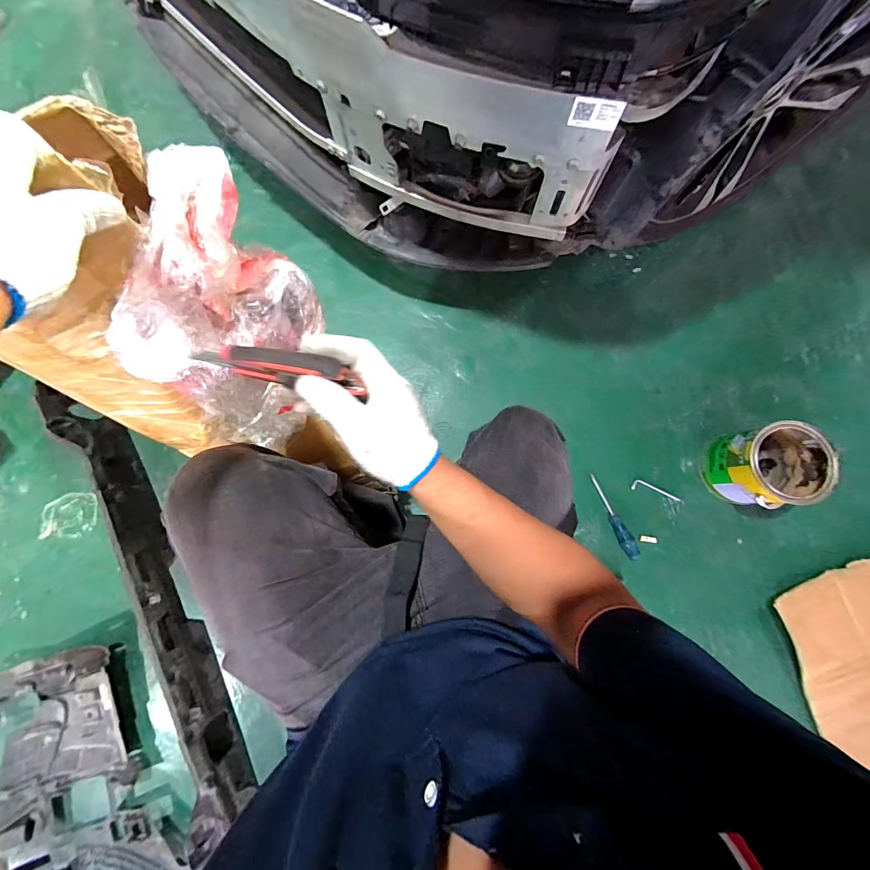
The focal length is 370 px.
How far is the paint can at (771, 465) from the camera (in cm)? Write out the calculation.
Endpoints: (702, 475), (839, 457)
Physical size ≈ 28.2 cm
Size in the image = √((839 − 702)² + (475 − 457)²) = 138 px
Depth = focal length × physical size ÷ size in the image = 370 × 28.2 ÷ 138 = 75.6 cm
